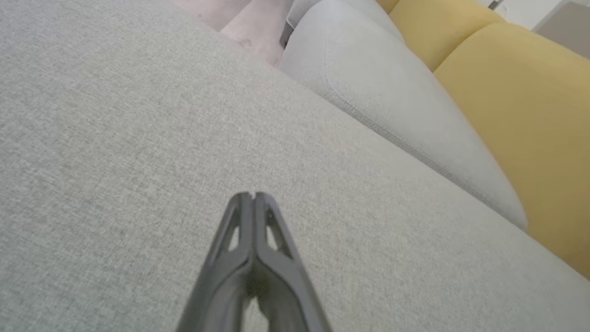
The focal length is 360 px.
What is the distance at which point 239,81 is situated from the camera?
329 mm

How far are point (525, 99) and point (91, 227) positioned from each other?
1.209 meters

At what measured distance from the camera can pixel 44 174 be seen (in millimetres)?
152

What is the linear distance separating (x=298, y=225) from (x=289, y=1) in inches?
109.67

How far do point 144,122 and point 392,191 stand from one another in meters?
0.228

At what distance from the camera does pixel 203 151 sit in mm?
224

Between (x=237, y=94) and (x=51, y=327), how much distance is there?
0.223 meters

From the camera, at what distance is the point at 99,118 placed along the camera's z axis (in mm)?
193

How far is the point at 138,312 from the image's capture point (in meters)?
0.139

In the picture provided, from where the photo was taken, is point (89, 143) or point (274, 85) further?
point (274, 85)

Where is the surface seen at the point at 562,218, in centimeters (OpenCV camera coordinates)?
(54.4, 10.8, 79.3)

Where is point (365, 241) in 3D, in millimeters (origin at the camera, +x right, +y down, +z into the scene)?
(48, 52, 259)

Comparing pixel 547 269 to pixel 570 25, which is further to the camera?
pixel 570 25

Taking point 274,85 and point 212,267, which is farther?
point 274,85

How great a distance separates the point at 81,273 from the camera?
0.135m

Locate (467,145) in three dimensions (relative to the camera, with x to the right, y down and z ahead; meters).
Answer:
(0.365, -0.044, 0.818)

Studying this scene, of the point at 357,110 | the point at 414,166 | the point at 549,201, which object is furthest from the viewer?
the point at 549,201

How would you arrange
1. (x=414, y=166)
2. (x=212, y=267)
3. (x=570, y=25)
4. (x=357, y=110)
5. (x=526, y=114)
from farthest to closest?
(x=570, y=25) > (x=526, y=114) > (x=357, y=110) > (x=414, y=166) > (x=212, y=267)

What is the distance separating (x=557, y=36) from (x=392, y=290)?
1.809 metres

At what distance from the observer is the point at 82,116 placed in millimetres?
187

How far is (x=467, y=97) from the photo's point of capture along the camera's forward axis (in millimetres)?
1323

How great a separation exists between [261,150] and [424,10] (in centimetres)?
217.5

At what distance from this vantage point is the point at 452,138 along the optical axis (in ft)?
2.550
